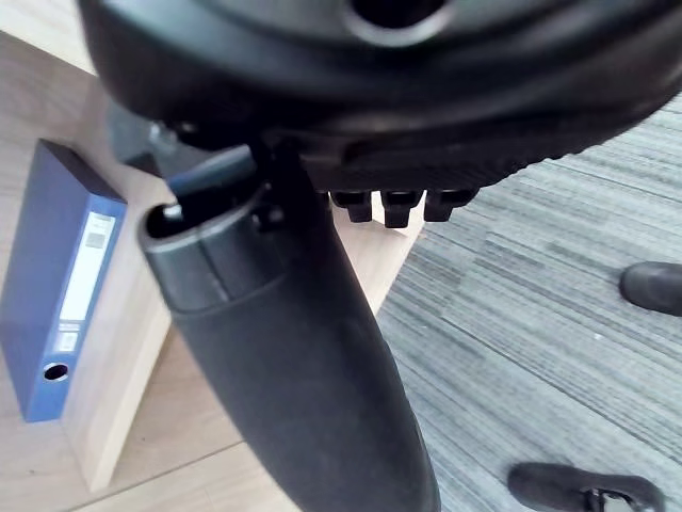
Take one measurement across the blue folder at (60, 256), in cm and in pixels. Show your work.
True span ≈ 30.9 cm
Opposite edges: (22, 411), (84, 162)
Apparent span = sqrt((84 - 22)^2 + (411 - 162)^2) = 257 px
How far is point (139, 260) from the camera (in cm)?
32.0
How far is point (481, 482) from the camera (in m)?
0.55
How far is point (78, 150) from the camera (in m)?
0.44
